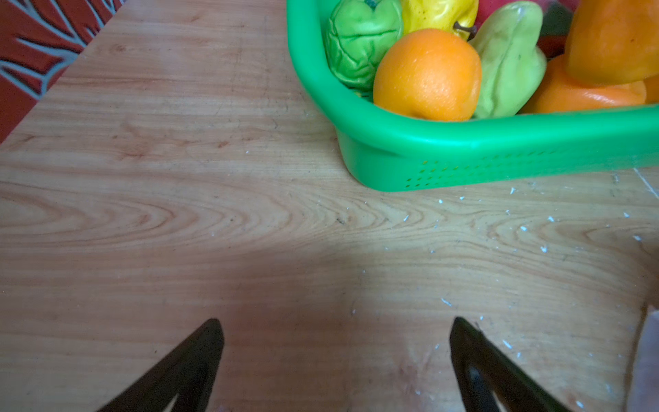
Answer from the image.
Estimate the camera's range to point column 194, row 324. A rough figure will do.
Maybe 5 inches.
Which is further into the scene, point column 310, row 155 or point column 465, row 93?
I'd go with point column 310, row 155.
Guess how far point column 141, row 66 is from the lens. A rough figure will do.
9 inches.
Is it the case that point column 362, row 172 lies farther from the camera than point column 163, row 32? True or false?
false
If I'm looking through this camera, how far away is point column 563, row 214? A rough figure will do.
Roughly 7 inches.
